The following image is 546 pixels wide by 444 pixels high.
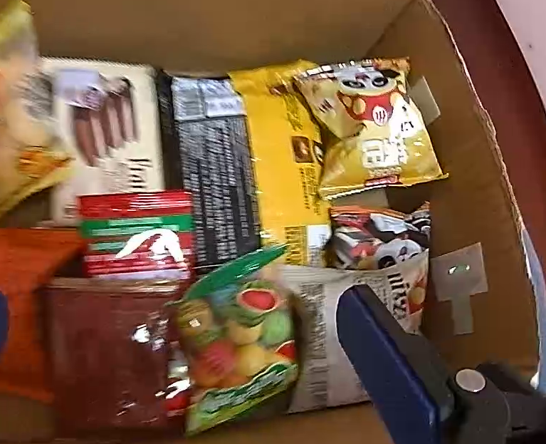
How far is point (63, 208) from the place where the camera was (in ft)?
0.64

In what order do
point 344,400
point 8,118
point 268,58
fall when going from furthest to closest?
point 268,58 > point 344,400 > point 8,118

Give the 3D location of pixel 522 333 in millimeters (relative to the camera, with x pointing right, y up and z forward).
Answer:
(144, -66, 215)

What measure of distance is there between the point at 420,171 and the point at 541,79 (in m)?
1.78

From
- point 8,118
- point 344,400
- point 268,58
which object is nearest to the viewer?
point 8,118

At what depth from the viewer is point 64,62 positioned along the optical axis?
0.701 feet

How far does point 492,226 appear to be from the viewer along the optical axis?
23.6cm

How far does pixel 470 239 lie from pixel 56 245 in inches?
9.07

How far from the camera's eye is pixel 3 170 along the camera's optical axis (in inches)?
6.65

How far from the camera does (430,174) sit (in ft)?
0.85

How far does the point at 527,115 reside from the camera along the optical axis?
1.60 meters

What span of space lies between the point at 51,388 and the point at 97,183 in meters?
0.11

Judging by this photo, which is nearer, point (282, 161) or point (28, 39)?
point (28, 39)

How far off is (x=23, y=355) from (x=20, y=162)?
93 mm

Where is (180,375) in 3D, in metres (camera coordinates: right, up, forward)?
(-0.040, -0.074, 0.197)

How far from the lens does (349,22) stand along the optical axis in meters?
0.27

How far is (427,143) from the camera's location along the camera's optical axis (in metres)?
0.26

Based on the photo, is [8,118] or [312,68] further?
[312,68]

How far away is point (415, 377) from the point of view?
83 millimetres

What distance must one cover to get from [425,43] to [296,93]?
0.310ft

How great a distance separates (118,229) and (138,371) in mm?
70

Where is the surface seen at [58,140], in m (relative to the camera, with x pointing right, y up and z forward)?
(-0.105, 0.039, 0.195)

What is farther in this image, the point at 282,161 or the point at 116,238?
the point at 282,161
